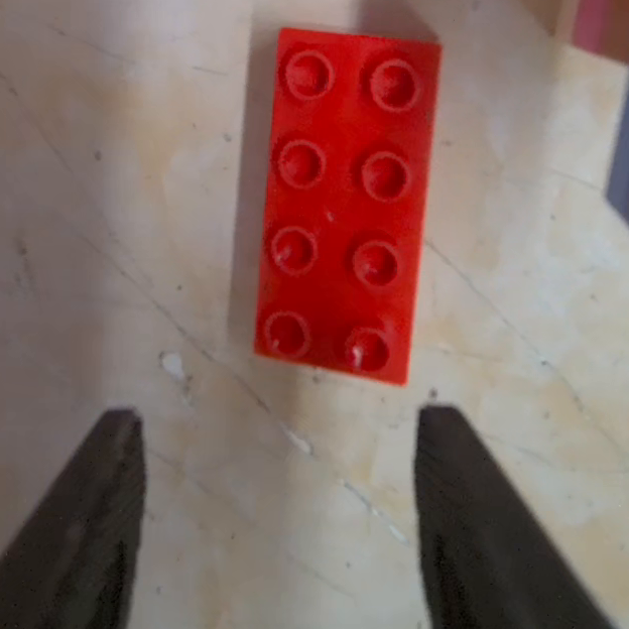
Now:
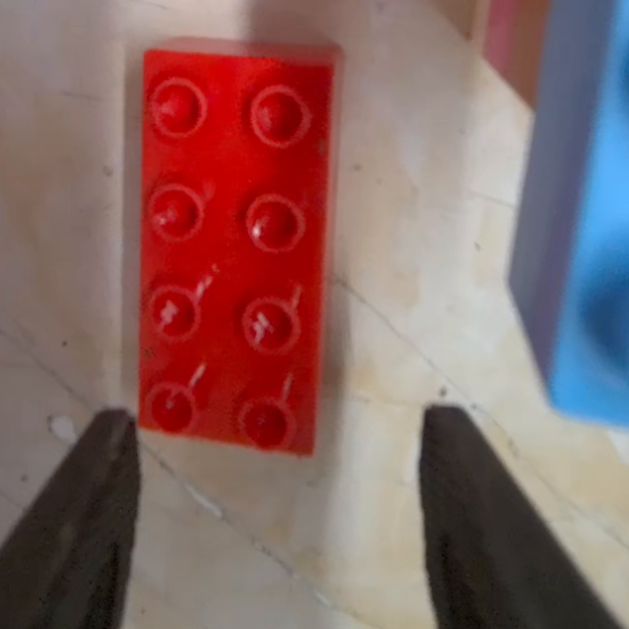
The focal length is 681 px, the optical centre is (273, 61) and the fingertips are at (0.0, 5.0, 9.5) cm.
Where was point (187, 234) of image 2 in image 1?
[311, 182]
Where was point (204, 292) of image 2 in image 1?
[321, 234]
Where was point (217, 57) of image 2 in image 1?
[342, 35]
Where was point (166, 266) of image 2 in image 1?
[290, 209]
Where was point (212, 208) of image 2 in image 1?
[332, 161]
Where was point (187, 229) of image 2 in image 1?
[311, 178]
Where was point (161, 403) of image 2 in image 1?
[277, 330]
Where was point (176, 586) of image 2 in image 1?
[265, 515]
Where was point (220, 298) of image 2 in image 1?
[334, 239]
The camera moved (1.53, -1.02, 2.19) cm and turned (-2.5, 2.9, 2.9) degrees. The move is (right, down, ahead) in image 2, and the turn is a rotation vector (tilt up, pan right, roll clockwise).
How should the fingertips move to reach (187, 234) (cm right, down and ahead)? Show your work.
Match in image 1: (311, 182)
Lens distortion: small
Corrected for the turn = (311, 182) rotated by (2.5, -2.9, -2.9) degrees = (282, 150)
Parallax in x = 282 - 187 = 95 px
Pixels from centre = 282 - 273 = 9 px
Depth = (focal length · move right - pixels from centre · move ahead) / parallax = (681 · 1.53 - 9 · 2.19) / 95 = (1041.93 - 19.71) / 95 = 1022.22 / 95 = 10.8 cm
Right of the camera ≈ -1.4 cm
Down from the camera ≈ 2.5 cm
Offset = (right, down, depth) - fingertips = (-1.4, 2.5, 10.8) - (0.0, 5.0, 9.5) = (-1.4, -2.5, 1.3) cm
Would the fingertips close on that exact spot? no
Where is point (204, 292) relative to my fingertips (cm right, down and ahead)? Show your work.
Match in image 1: (321, 234)
Lens distortion: small
Corrected for the turn = (321, 234) rotated by (2.5, -2.9, -2.9) degrees = (294, 201)
Parallax in y = 201 - 292 = -91 px
Pixels from centre = 201 - 61 = 140 px
Depth = (focal length · move down - pixels from centre · move ahead) / parallax = (681 · (-1.02) - 140 · 2.19) / (-91) = (-694.62 - 306.6) / (-91) = -1001.22 / (-91) = 11.0 cm
Right of the camera ≈ -1.1 cm
Down from the camera ≈ 3.5 cm
Offset = (right, down, depth) - fingertips = (-1.1, 3.5, 11.0) - (0.0, 5.0, 9.5) = (-1.1, -1.5, 1.5) cm
Would the fingertips close on that exact spot? no
